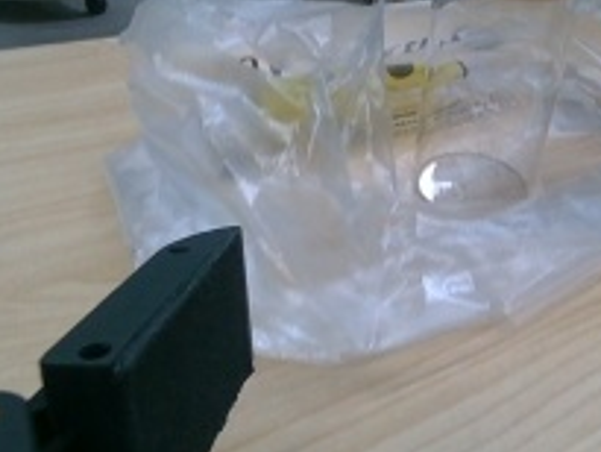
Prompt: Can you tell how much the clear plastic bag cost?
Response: No, I can't tell what the bag cost from this photo.

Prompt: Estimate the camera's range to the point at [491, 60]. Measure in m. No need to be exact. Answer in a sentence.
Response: The distance from the camera to the point at [491, 60] is 0.25 m.

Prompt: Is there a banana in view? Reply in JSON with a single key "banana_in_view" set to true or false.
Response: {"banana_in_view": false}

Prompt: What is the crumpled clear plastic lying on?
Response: A light wooden surface

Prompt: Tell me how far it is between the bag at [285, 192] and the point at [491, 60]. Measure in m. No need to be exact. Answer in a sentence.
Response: Going straight from the bag at [285, 192] to the point at [491, 60] covers 0.10 m.

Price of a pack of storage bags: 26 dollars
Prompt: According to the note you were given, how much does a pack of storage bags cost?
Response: A pack of storage bags costs 26 dollars.

